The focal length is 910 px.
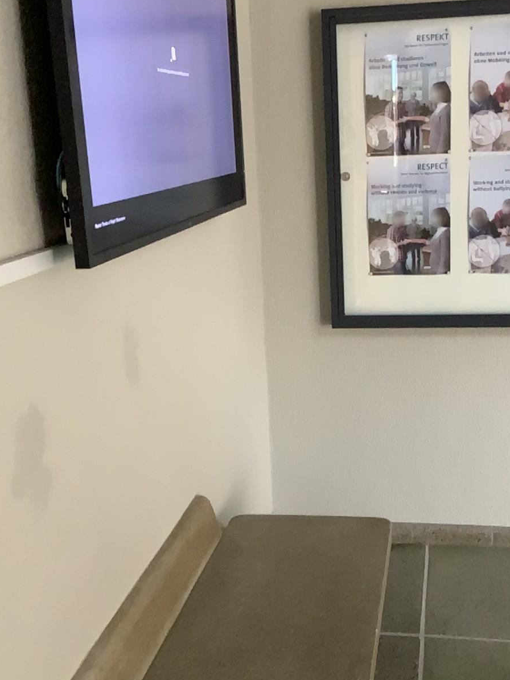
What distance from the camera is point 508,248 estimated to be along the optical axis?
3228 mm

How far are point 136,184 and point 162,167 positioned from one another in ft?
0.51

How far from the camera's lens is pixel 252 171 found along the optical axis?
11.0 feet

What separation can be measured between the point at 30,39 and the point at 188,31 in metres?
0.80

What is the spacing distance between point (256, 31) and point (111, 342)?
5.58 ft

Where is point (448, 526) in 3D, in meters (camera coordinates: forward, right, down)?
(3.51, 0.75, 0.73)

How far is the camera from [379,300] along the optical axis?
11.1ft

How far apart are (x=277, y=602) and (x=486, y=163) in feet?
5.72

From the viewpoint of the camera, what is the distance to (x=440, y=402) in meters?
3.42

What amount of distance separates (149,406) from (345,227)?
134 centimetres

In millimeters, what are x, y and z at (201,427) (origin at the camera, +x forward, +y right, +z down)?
(2662, -156, 255)

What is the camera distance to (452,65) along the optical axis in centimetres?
312

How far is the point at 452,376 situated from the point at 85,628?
6.31 feet

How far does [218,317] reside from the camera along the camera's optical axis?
112 inches

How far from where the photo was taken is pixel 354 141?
127 inches

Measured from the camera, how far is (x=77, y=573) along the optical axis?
1.81 m

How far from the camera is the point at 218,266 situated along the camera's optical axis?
112 inches

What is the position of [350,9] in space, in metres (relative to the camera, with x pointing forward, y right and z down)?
(3.13, 0.33, -1.14)
